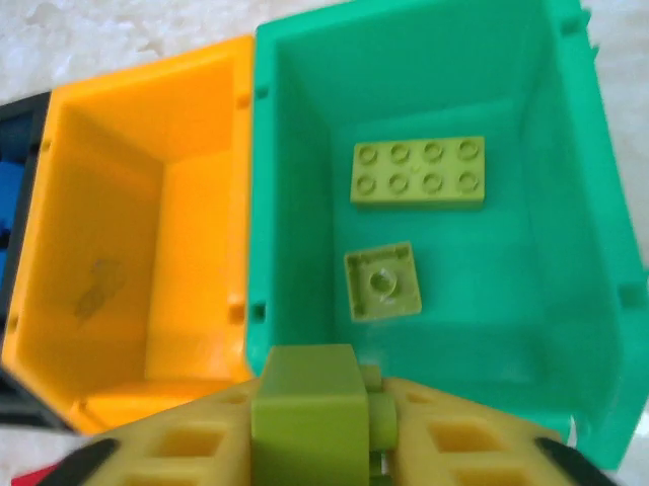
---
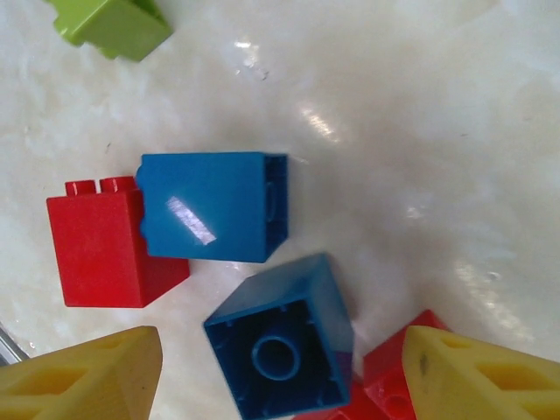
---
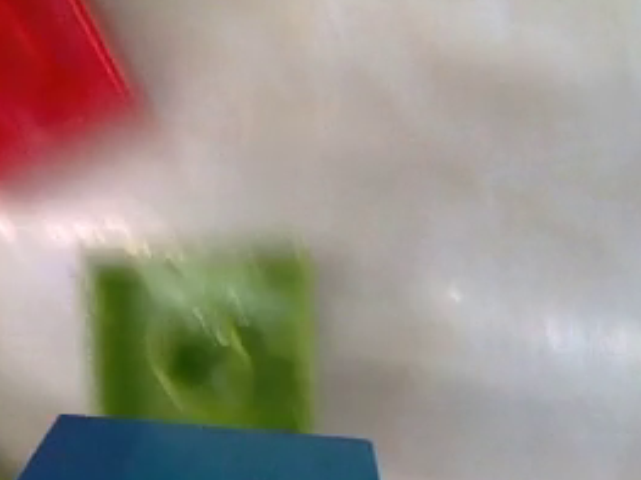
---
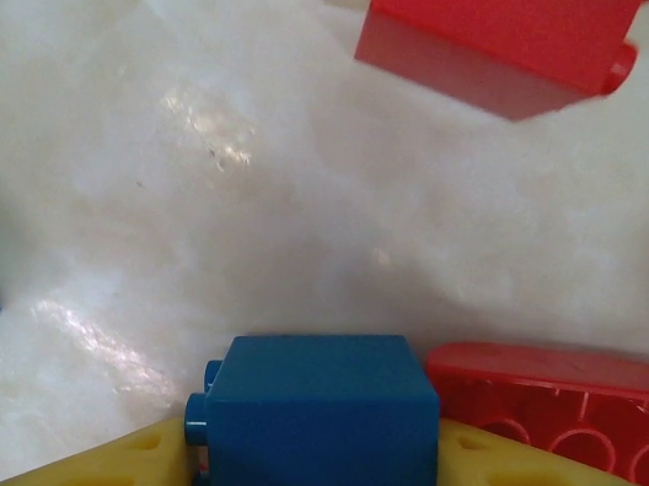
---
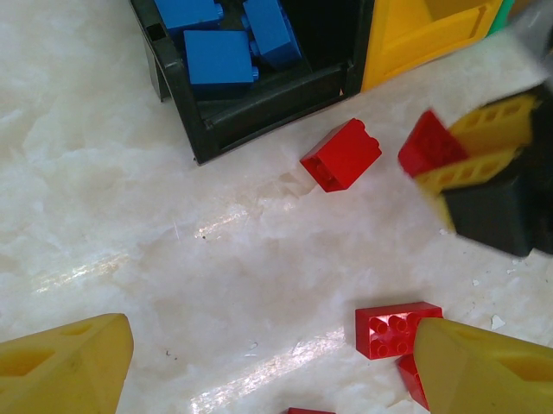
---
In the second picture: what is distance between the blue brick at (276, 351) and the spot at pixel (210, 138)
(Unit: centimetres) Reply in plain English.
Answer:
I get 8 cm.
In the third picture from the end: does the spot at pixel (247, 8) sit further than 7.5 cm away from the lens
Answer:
yes
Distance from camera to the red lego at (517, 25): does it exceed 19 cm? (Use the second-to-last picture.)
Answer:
no
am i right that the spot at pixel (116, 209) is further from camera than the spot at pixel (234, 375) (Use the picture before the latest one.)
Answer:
yes
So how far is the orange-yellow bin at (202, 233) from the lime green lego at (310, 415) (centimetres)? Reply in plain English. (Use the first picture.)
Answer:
20 cm or so.
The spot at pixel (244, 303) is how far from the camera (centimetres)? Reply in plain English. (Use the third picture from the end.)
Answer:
About 13 cm from the camera.
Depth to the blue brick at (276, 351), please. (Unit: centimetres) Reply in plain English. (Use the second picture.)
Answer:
About 10 cm.
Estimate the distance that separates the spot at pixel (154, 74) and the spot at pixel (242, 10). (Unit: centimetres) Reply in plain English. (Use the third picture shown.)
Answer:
2 cm
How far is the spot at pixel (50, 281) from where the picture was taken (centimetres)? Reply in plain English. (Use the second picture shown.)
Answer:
That's 16 cm.
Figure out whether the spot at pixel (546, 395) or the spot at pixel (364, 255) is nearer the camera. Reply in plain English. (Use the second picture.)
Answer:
The spot at pixel (546, 395) sits closer.
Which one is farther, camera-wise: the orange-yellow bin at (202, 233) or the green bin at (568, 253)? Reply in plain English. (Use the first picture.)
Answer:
Probably the orange-yellow bin.
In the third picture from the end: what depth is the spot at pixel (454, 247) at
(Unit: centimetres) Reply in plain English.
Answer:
About 16 cm.
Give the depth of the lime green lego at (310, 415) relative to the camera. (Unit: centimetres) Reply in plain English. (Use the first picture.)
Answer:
Its depth is about 6 cm.
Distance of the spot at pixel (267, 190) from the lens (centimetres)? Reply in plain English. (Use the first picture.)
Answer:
Maybe 15 cm.
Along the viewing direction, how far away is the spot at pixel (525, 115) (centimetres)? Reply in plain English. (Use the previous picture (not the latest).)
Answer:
It's about 10 cm away.
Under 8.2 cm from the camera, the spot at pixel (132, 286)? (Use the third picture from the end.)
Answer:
no
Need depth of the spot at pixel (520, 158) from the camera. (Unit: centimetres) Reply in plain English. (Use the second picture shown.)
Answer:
Estimated at 11 cm.
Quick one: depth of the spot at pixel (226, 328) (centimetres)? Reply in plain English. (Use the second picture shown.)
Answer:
It's 10 cm away.
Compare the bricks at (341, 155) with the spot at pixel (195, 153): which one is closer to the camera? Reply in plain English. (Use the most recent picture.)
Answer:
The spot at pixel (195, 153) is the nearer one.
